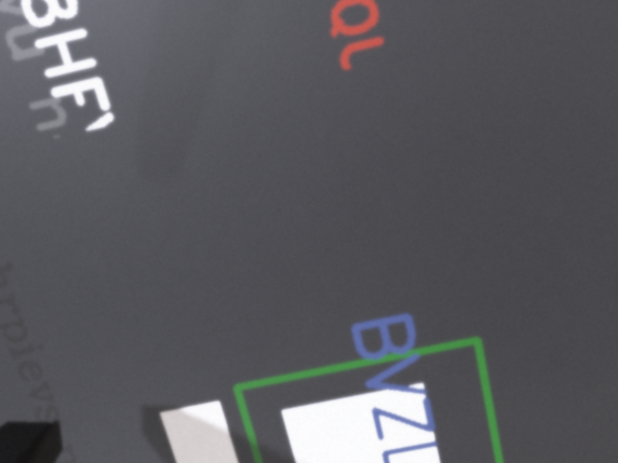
Q: Could you check if the box at [320, 217] is closer to the camera than 6 cm?
A: no
Q: please estimate depth for the point at [524, 460]
(Unit: centimeters)
A: Its depth is about 13.8 cm.
Q: Estimate how far from the lens the point at [598, 350] is. (Unit: centimeters)
A: I'd say 13.0 cm.
Q: Tell me how far into the scene the point at [553, 398] sits, measured from the camera. (Unit: centimeters)
A: Maybe 13.4 cm.
Q: Estimate how far the box at [320, 217] lies from the point at [378, 378] in the physical scene. (Unit: centimeters)
A: I get 3.7 cm.
Q: How far away does the point at [378, 378] sit from the point where this was shot, in centimeters?
A: Around 13.4 cm.
Q: The point at [565, 78] — depth, in centimeters?
A: 11.5 cm.
